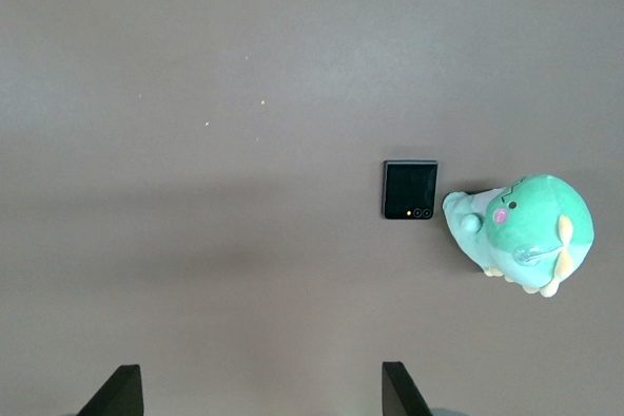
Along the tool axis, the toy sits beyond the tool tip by 10.2 in.
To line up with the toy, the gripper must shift right.
